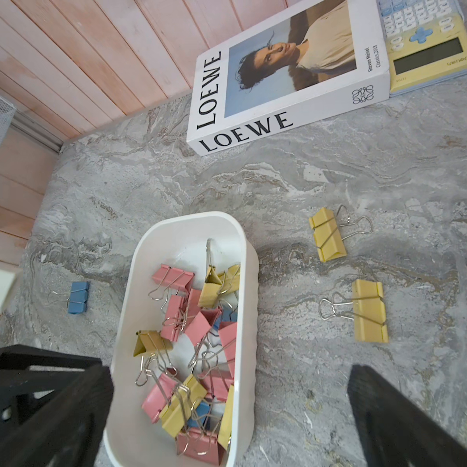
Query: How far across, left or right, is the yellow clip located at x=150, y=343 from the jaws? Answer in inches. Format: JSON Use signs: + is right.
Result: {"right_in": -3.9}
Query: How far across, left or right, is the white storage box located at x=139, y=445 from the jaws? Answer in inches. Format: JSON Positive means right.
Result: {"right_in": -4.0}
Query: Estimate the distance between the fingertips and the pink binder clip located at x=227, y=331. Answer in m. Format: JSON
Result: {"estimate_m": 0.181}
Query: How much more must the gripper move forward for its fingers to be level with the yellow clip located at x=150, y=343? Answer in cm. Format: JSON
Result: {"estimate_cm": 16.1}
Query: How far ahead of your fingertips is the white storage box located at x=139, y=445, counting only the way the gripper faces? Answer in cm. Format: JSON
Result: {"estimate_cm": 9.4}
